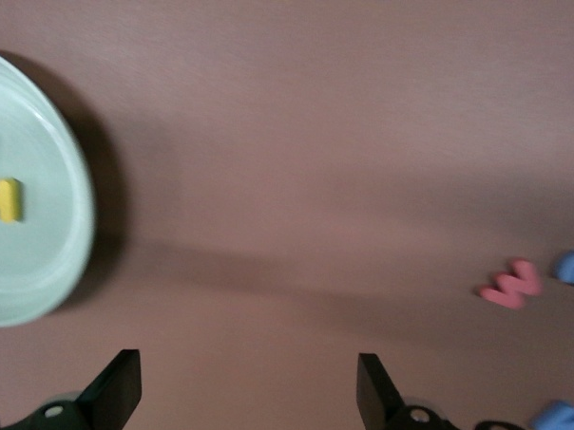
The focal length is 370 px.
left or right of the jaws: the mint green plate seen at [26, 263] left
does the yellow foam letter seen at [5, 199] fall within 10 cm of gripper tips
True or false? false
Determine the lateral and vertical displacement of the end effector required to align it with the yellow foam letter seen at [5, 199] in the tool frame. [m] left by 0.177 m, up by 0.076 m
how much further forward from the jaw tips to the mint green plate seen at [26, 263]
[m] 0.116 m
